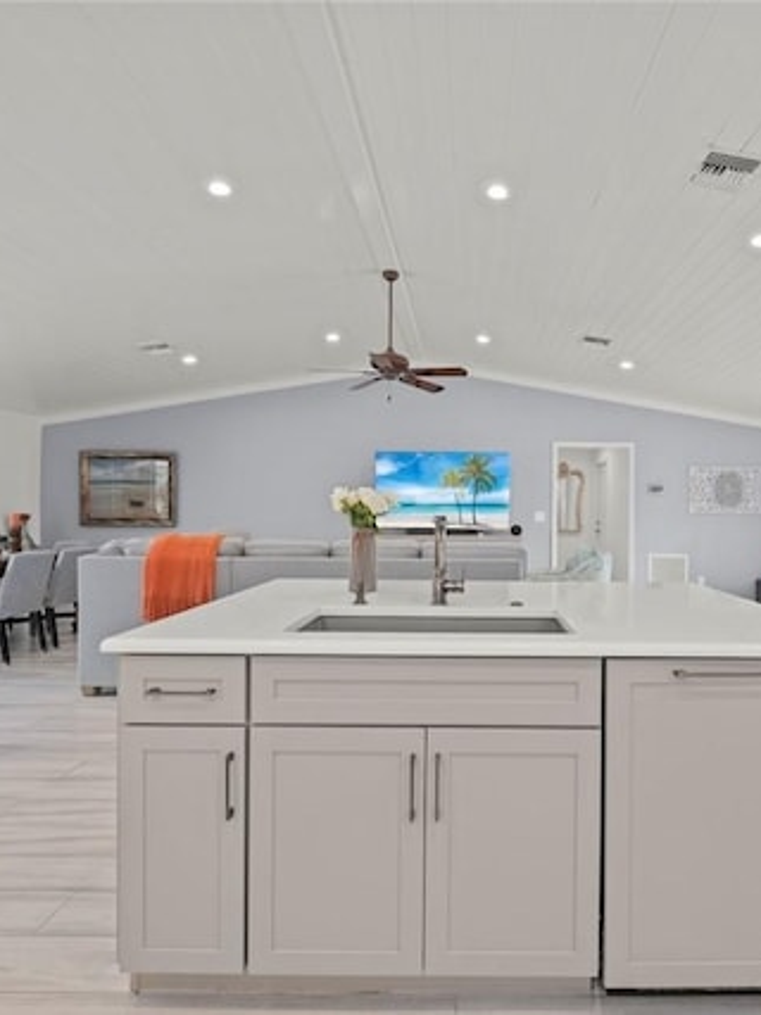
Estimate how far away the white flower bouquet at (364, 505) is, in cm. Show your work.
Edge pixels: (331, 502), (396, 505)
True span ≈ 22.4 cm
Apparent span = √((396 - 331)² + (505 - 502)²) = 65 px
Focal length ≈ 790 px
Depth = focal length · true span / apparent span = 790 · 22.4 / 65 = 272.2 cm
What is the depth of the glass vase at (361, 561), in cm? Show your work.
Edge pixels: (363, 527), (363, 604)
True span ≈ 25.8 cm
Apparent span = 604 - 527 = 77 px
Depth = focal length · true span / apparent span = 790 · 25.8 / 77 = 264.7 cm
